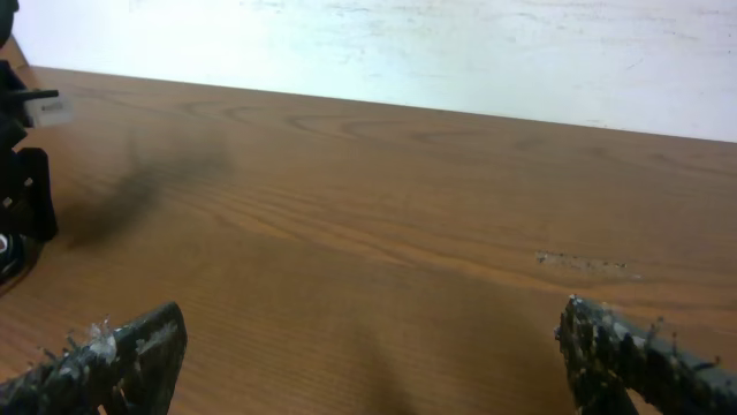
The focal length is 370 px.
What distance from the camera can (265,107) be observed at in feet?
1.968

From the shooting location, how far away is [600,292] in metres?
0.288

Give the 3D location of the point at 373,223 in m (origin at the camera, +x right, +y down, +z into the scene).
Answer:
(0.008, 0.017, 0.362)

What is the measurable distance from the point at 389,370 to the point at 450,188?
222 millimetres

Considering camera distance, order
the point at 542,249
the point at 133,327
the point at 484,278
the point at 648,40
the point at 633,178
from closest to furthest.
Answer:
the point at 133,327 → the point at 484,278 → the point at 542,249 → the point at 633,178 → the point at 648,40

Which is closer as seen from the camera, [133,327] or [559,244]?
[133,327]

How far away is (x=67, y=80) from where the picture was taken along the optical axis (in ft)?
2.439

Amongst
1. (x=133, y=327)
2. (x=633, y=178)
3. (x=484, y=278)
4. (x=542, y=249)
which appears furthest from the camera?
(x=633, y=178)

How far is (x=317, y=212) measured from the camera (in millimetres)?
376

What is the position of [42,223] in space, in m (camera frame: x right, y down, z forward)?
(-0.268, 0.014, 0.307)

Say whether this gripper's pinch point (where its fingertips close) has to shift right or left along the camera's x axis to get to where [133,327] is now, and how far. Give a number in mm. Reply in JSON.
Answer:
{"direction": "left", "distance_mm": 50}

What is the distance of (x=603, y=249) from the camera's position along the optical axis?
1.072ft

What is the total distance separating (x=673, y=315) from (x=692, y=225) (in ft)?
0.433

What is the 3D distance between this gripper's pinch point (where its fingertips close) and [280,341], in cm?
18.5

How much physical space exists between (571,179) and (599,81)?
16.8 centimetres

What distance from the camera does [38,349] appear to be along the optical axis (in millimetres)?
258

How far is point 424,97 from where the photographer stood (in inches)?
22.60

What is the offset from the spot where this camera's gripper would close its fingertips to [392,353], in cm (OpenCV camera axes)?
(1.8, 6.4, 15.6)

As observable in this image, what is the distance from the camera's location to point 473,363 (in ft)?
0.799

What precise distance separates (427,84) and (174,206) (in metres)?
0.387

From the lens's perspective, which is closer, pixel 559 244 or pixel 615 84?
pixel 559 244

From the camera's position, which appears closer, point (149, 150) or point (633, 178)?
point (633, 178)

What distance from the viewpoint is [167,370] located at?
0.285 ft

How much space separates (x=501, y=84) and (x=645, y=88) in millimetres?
176

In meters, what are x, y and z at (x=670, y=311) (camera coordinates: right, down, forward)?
(0.226, 0.078, 0.273)

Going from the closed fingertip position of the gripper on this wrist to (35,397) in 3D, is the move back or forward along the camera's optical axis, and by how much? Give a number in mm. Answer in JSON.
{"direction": "back", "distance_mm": 36}

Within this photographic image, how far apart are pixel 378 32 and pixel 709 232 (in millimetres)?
455
